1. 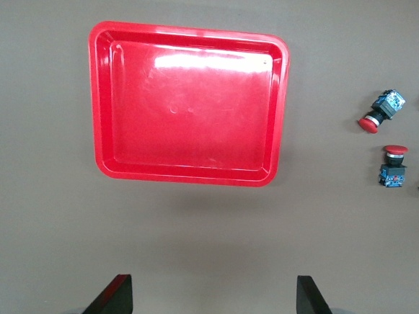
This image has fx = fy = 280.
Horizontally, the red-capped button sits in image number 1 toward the right.
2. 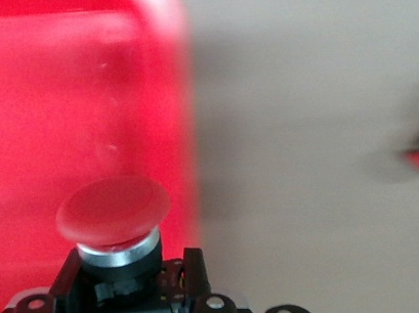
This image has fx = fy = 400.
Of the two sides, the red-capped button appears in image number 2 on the left.
